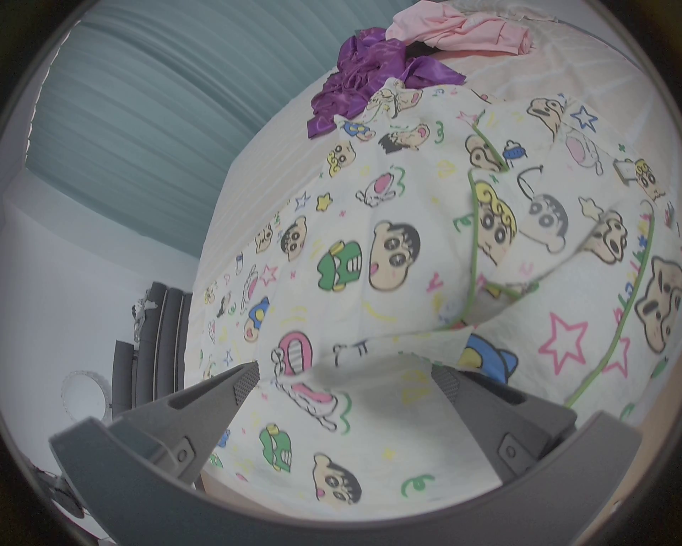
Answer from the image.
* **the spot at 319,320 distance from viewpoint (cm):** 15.6
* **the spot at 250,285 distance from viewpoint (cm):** 24.2
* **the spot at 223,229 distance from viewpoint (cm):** 46.2
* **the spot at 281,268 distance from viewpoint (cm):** 20.7
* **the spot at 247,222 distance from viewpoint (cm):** 35.1
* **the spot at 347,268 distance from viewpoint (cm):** 15.8
